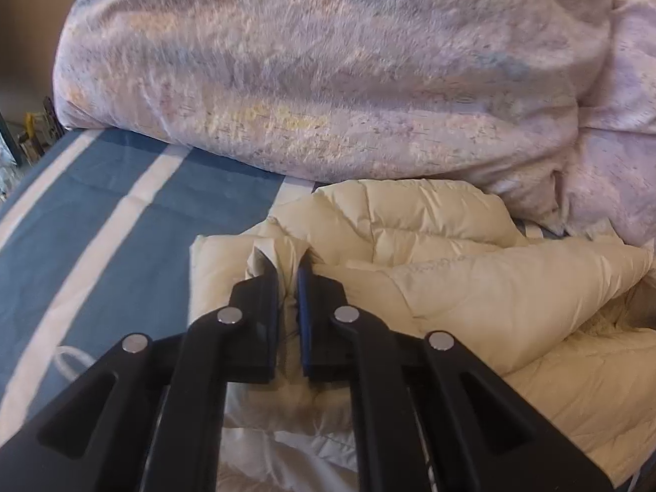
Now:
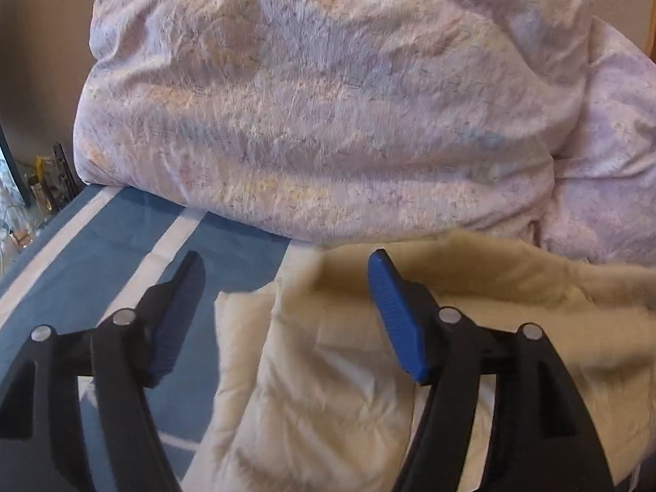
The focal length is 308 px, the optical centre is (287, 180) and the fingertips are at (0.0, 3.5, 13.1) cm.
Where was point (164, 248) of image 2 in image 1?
[143, 189]
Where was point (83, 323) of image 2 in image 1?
[57, 276]
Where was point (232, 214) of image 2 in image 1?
[218, 147]
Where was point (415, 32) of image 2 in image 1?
out of view
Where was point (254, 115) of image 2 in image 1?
[241, 33]
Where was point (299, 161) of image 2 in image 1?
[294, 84]
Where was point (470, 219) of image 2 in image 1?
[491, 158]
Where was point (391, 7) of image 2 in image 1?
out of view
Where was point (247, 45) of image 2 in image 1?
out of view
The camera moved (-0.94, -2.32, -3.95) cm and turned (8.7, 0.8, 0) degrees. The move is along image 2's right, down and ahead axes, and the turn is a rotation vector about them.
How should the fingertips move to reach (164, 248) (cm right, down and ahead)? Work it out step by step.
In image 1: (143, 189)
Lens distortion: small
With the camera's turn undone = (143, 189) rotated by (-8.7, -0.8, 0) degrees = (135, 237)
Parallax in x = 135 - 164 = -29 px
Pixels from centre = 135 - 287 = -152 px
Depth = (focal length × move right - pixels from centre × move ahead) / parallax = (308 × (-0.94) - (-152) × (-3.95)) / (-29) = (-289.52 - 600.4) / (-29) = -889.92 / (-29) = 30.7 cm
Right of the camera ≈ -13.3 cm
Down from the camera ≈ 7.4 cm
Offset = (right, down, depth) - fingertips = (-13.3, 7.4, 30.7) - (0.0, 3.5, 13.1) = (-13.3, 3.9, 17.6) cm
Is that point where the fingertips would close? no
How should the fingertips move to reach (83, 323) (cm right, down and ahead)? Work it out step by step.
In image 1: (57, 276)
Lens distortion: too large to triangulate
Depth by eye ≈ 21.5 cm
Right of the camera ≈ -18.9 cm
Down from the camera ≈ 13.3 cm
Offset = (right, down, depth) - fingertips = (-18.9, 13.3, 21.5) - (0.0, 3.5, 13.1) = (-18.9, 9.8, 8.4) cm
Is that point where the fingertips would close? no
